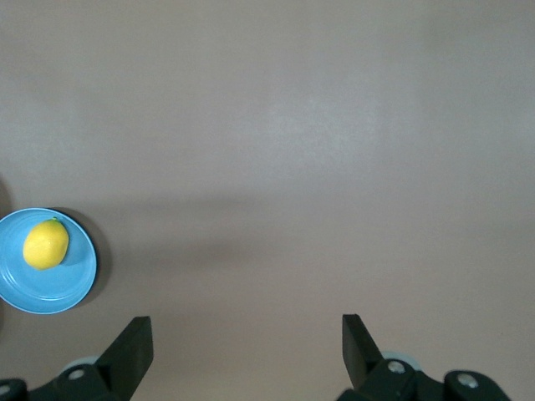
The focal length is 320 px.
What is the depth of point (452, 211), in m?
0.61
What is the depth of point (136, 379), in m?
0.13
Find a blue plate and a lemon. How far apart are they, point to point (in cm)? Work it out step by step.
Blue plate: at (53, 290), depth ≈ 60.2 cm
Lemon: at (47, 240), depth ≈ 54.4 cm
Offset in the image plane ≈ 10.5 cm
Depth offset = 60.2 - 54.4 = 5.8 cm
Distance = √(offset in the image plane² + depth offset²) = √(10.5² + 5.8²) = 12.0 cm
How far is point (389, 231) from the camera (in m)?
0.61
